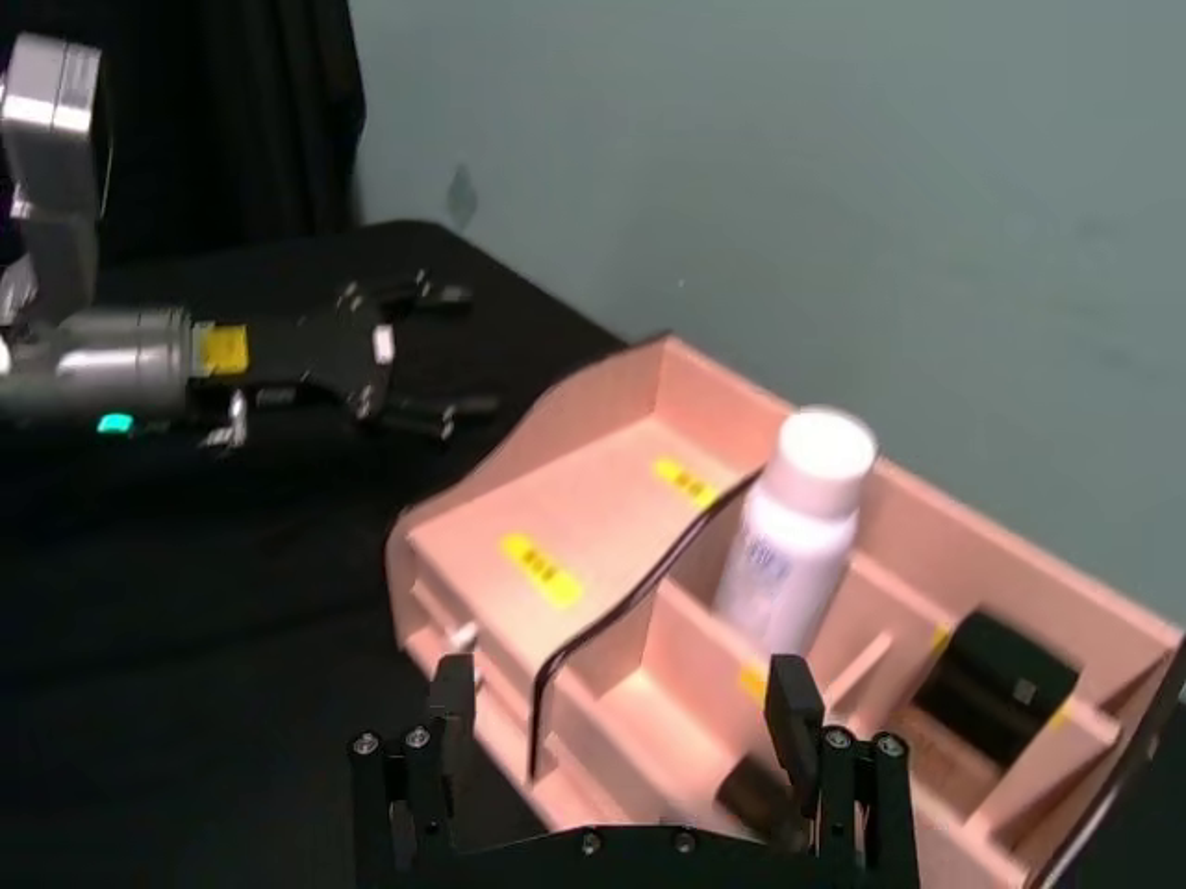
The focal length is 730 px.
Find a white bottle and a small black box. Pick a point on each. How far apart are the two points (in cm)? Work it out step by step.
White bottle: pixel (792, 530), depth ~ 26.5 cm
Small black box: pixel (990, 682), depth ~ 24.1 cm
Offset across the image ~ 7.7 cm
Depth offset = 26.5 - 24.1 = 2.4 cm
Total distance = sqrt(offset across the image**2 + depth offset**2) = sqrt(7.7**2 + 2.4**2) = 8.1 cm
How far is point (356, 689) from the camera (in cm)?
37.4
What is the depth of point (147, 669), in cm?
37.3
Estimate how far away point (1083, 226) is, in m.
0.383
